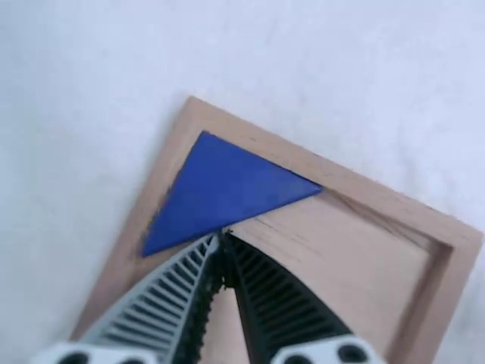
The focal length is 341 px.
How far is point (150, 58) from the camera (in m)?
0.128
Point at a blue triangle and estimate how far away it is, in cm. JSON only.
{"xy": [220, 190], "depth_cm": 12.4}
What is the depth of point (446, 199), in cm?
13.2
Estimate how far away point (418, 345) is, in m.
0.128
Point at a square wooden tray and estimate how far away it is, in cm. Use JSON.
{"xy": [379, 200], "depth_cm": 13.1}
